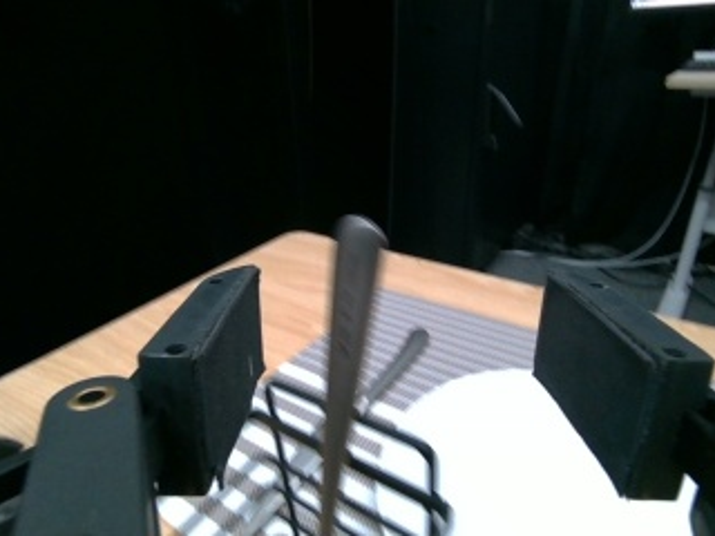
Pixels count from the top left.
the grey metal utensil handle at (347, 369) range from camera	0.4 ft.
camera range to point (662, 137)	5.5 ft.
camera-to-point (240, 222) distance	5.2 ft.
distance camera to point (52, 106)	3.6 ft.
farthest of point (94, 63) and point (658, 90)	Point (658, 90).
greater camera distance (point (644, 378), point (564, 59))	Point (564, 59).
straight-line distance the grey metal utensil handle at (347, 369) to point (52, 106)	4.1 ft.
